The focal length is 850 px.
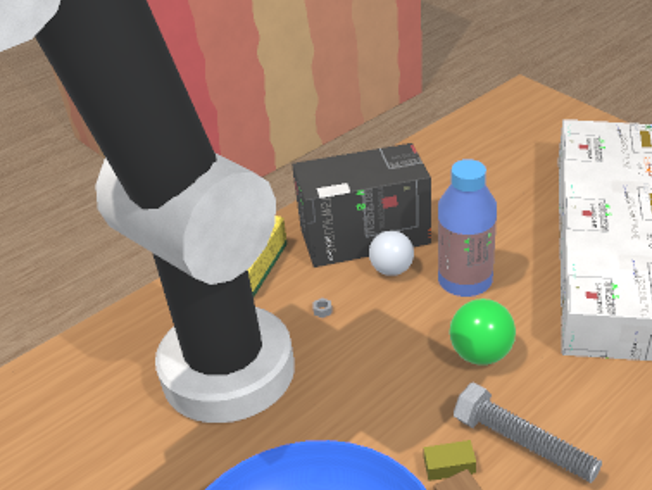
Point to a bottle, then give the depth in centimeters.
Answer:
[466, 232], 74.6 centimeters

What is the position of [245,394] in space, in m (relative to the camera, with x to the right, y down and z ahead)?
(-0.062, 0.118, 0.687)

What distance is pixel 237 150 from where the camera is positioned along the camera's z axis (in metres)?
2.18

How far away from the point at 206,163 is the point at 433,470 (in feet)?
0.91

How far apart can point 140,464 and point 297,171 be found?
30.3 cm

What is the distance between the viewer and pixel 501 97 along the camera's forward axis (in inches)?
42.03

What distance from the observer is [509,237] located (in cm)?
85.7

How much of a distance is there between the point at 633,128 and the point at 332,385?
44.5cm

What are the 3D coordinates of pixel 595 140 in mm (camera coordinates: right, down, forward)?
(286, -113, 886)

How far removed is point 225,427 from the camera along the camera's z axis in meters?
0.70

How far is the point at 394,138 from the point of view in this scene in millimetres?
2378

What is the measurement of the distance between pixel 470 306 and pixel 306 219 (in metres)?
0.19

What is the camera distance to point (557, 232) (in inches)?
33.73

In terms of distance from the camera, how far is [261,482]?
24.88 inches

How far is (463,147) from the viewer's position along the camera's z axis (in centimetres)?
98.7
